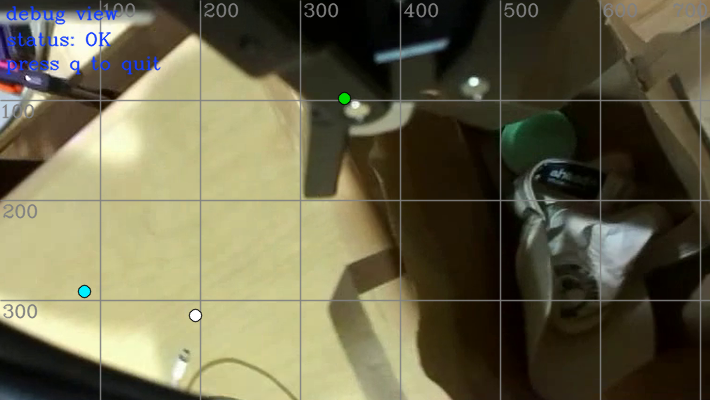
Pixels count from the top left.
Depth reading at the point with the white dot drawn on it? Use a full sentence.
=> From the look of it, the point with the white dot drawn on it is 0.543 m from the camera.
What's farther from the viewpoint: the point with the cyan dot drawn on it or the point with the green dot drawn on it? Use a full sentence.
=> Given the point with the cyan dot drawn on it and the point with the green dot drawn on it, the farther one from the lens is the point with the cyan dot drawn on it.
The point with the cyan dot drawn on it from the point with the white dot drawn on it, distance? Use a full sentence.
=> A straight line from the point with the cyan dot drawn on it to the point with the white dot drawn on it would be 0.120 m long.
